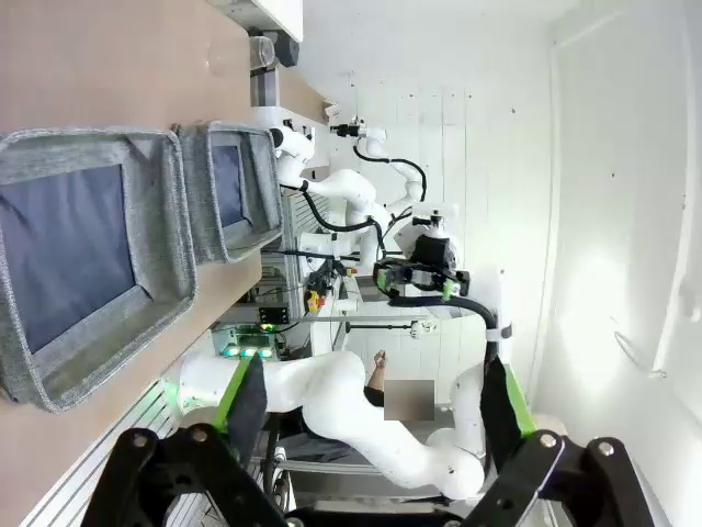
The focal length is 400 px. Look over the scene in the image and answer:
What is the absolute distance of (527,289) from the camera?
3.488 m

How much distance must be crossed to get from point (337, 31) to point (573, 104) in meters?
2.023

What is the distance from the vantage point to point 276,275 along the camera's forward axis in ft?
6.300

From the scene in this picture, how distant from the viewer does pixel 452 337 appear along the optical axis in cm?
353.0

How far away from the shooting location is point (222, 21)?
2.162ft

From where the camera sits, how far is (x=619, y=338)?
228.8cm

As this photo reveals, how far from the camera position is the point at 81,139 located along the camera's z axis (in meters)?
0.336

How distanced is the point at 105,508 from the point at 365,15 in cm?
355.1

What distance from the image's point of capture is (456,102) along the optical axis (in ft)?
9.970

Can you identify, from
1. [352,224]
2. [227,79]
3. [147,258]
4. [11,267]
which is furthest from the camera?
[352,224]

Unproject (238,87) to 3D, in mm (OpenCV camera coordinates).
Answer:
(-255, -396, 780)

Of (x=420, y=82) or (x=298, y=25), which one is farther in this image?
(x=420, y=82)

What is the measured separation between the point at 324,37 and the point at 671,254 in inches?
118.55

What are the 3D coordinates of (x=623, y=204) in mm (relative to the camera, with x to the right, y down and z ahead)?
(1754, -424, 2185)

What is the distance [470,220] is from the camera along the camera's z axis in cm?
334.8

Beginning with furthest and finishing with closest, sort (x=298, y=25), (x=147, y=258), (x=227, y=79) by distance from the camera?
1. (x=298, y=25)
2. (x=227, y=79)
3. (x=147, y=258)

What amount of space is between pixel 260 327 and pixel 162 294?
188.9 centimetres

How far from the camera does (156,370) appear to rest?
0.506 metres

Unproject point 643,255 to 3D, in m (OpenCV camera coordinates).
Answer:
(1.762, -0.087, 2.003)

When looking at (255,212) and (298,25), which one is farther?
(298,25)

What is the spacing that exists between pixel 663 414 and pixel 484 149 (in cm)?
244.0

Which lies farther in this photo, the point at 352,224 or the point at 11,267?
the point at 352,224

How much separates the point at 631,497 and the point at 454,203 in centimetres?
340.1
